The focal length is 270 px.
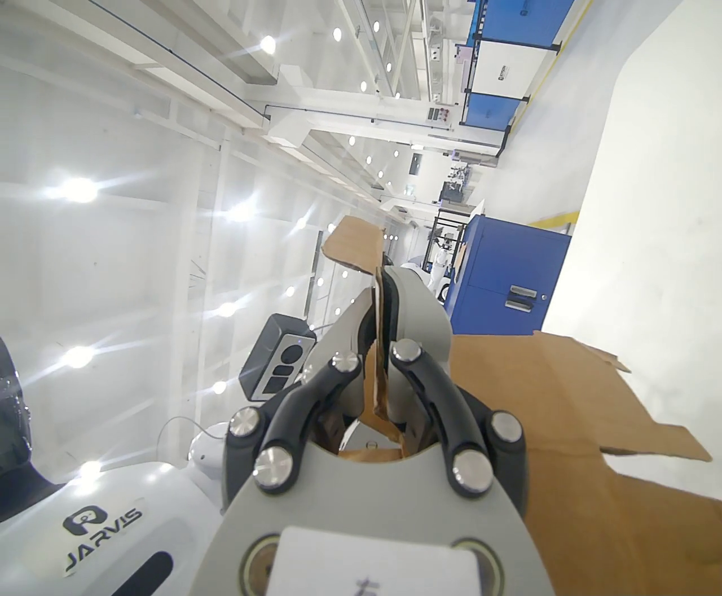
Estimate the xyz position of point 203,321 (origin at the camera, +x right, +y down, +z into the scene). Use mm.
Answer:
(-2468, 518, 3857)

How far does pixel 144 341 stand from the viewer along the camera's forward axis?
3.172 metres

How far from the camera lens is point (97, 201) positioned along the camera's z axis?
2503 millimetres

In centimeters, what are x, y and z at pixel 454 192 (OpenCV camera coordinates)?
(193.1, -217.3, 631.9)

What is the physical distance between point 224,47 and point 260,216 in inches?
88.34

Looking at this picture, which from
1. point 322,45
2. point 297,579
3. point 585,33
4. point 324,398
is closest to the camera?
point 297,579

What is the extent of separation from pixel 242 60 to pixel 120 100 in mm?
1624

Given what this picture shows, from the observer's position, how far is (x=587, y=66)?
2.566 m

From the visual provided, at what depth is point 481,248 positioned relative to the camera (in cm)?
117.8

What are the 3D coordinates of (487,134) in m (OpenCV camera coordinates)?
(2.107, -2.767, 4.935)

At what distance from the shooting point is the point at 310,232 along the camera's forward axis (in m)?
5.816

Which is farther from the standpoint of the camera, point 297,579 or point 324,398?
point 324,398

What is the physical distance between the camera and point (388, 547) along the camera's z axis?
0.047 m

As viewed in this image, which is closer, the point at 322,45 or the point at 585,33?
the point at 585,33

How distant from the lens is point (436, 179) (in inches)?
255.27

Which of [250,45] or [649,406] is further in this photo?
[250,45]

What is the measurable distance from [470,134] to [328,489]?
5.947 m

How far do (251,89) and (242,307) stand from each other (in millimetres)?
3339

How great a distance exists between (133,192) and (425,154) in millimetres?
5801

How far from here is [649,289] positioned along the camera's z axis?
332mm

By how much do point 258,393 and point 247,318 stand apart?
16.049ft

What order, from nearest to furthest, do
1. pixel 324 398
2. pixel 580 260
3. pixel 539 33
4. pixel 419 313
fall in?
pixel 324 398 < pixel 419 313 < pixel 580 260 < pixel 539 33

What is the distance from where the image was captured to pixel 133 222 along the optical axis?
2.847m
